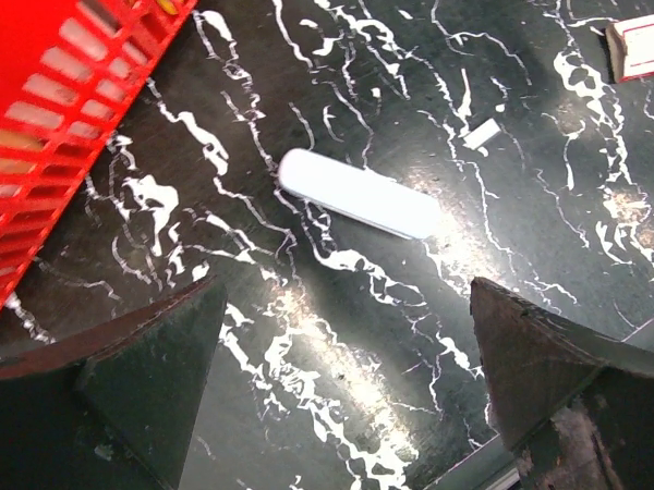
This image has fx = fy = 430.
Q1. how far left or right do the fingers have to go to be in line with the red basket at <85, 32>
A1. left by 12.8 cm

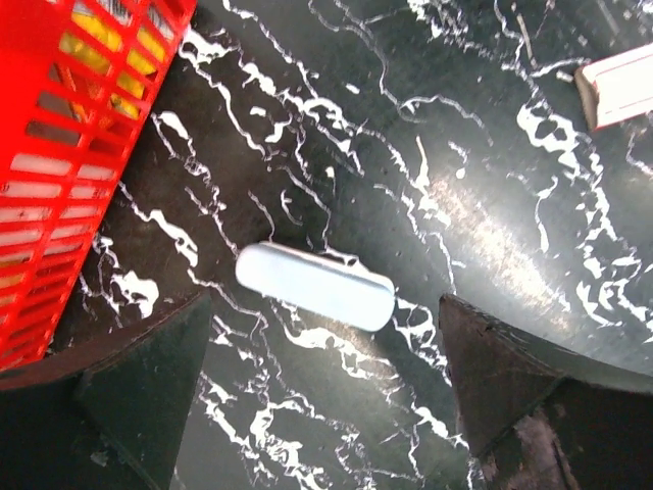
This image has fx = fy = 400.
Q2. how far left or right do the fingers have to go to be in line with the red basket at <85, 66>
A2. left by 12.5 cm

